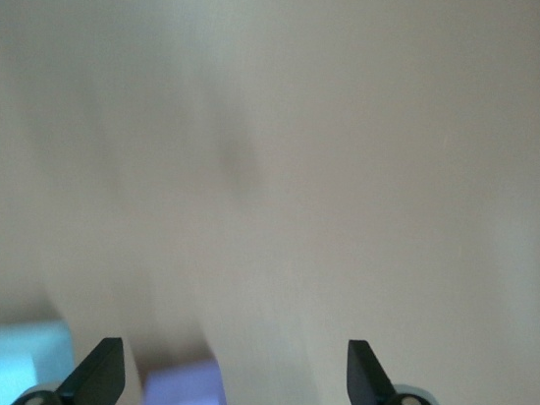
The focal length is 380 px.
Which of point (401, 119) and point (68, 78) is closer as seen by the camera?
point (68, 78)

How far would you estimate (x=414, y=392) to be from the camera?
10.9cm

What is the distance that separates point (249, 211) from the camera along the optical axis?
318mm

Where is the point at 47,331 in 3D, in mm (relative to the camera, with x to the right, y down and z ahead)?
(-181, 105, 299)

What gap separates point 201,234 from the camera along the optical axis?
313 mm

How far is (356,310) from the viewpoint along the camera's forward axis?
334 millimetres

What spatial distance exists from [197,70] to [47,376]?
0.25 meters

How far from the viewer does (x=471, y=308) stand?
35.0 cm

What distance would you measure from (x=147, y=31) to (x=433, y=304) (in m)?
0.34

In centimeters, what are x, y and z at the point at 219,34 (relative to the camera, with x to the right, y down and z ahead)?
(-4.1, -13.4, 30.9)

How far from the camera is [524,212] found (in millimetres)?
354

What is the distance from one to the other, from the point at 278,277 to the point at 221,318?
0.195 feet

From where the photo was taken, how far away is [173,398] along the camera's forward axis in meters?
0.27

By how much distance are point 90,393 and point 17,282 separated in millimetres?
228

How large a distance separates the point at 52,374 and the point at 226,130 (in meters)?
0.23

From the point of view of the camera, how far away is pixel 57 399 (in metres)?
0.10

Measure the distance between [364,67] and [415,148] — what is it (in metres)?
0.08

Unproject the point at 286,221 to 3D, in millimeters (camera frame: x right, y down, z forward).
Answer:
(13, 16, 322)

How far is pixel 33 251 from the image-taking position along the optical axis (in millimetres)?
295

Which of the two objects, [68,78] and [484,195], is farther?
[484,195]

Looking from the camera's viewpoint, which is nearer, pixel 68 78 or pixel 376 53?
pixel 68 78
